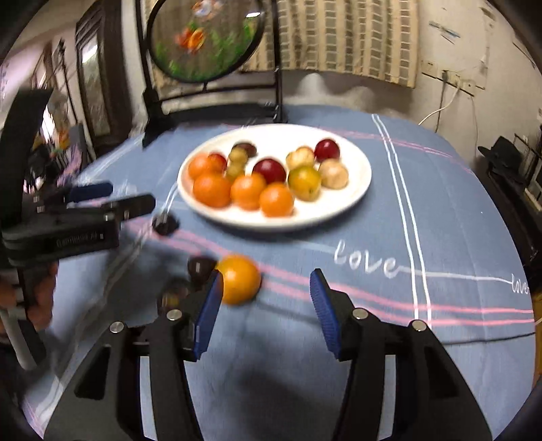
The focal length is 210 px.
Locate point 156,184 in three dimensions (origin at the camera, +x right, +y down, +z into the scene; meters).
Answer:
(-0.181, -0.059, 0.299)

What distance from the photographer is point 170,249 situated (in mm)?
206

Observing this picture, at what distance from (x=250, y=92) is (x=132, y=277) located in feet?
3.563

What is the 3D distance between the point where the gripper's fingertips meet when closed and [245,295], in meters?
0.034

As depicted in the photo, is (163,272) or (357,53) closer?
(163,272)

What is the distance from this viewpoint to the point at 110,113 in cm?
101.6

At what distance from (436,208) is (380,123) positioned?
286 mm

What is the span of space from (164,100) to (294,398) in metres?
0.611

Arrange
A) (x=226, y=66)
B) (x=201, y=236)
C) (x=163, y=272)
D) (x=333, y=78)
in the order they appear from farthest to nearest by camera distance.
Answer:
(x=333, y=78) → (x=226, y=66) → (x=201, y=236) → (x=163, y=272)

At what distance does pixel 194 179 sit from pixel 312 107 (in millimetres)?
425

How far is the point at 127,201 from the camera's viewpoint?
128mm

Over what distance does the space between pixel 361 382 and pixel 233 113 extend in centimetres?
48.9

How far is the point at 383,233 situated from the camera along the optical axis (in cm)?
19.7

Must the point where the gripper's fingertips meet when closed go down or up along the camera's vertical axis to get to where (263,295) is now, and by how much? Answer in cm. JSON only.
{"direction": "down", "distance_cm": 2.5}

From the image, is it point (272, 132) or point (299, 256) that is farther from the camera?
point (272, 132)

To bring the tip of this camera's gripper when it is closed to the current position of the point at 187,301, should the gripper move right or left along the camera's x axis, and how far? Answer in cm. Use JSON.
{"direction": "left", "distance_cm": 3.9}

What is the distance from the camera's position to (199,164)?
243 millimetres

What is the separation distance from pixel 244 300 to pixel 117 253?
17.3 cm

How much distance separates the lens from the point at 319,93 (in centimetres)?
87.3

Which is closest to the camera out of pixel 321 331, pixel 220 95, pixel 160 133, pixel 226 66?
pixel 321 331

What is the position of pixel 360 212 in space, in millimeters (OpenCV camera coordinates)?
(105, -11, 221)

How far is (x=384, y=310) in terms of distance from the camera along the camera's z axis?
141mm

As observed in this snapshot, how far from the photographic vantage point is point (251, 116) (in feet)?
1.371

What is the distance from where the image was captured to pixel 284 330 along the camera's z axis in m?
0.142

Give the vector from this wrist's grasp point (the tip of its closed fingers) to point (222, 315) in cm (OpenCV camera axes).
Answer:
(-3.8, 4.0, 2.5)

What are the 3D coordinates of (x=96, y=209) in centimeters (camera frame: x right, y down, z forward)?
(-10.1, -0.7, 9.1)

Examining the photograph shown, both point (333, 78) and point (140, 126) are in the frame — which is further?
point (140, 126)
